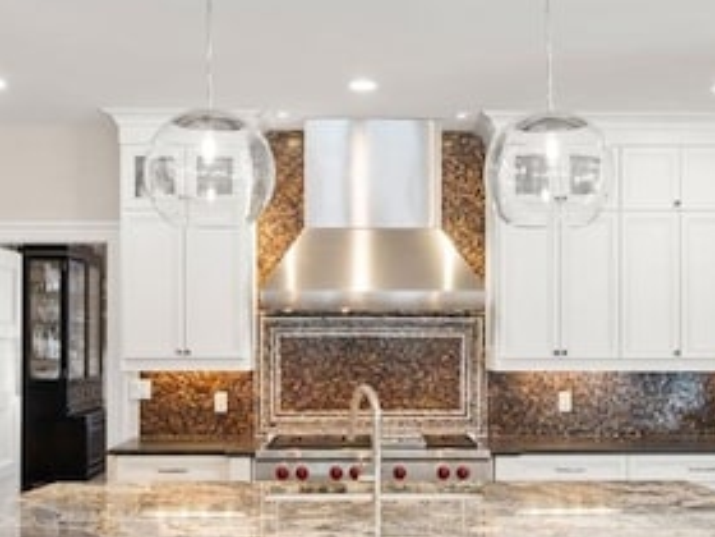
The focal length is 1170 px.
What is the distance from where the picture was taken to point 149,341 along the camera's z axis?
608 cm

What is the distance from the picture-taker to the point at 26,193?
647cm

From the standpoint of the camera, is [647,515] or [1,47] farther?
[1,47]

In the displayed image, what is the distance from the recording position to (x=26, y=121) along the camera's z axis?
6.34 meters

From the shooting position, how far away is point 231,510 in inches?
142

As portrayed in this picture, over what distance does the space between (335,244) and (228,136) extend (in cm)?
298

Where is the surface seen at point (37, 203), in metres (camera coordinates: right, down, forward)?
(-1.74, -0.35, 6.46)

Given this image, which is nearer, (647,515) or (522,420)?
(647,515)

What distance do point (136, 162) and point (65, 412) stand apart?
3.22 meters

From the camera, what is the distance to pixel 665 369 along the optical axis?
6.17 m

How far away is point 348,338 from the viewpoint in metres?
6.46

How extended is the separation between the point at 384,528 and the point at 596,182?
3.69 feet

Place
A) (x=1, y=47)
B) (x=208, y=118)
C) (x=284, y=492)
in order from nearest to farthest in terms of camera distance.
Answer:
(x=208, y=118)
(x=284, y=492)
(x=1, y=47)

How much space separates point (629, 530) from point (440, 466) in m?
2.45

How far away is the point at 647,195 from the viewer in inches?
244

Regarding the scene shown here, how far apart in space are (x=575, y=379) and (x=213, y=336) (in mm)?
2023

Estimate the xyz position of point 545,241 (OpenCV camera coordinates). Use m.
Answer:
(0.99, -0.14, 6.18)

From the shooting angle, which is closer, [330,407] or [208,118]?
[208,118]

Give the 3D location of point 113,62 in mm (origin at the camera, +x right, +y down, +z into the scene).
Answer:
(-1029, -864, 5048)

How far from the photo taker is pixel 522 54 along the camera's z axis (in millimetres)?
4885

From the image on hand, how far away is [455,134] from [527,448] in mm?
1803

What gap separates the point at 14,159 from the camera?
21.3 feet

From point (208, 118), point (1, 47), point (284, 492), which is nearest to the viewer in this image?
point (208, 118)
